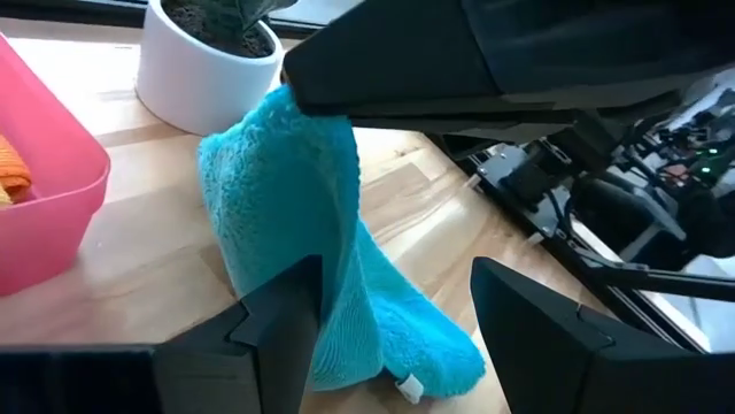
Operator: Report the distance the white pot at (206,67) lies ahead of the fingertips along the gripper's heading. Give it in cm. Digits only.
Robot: 18.2
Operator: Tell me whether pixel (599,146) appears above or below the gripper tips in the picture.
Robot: above
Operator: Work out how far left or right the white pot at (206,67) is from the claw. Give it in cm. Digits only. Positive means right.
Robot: -12.6
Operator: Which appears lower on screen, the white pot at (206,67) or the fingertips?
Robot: the fingertips
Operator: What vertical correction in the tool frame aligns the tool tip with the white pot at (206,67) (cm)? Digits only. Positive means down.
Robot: -6.1
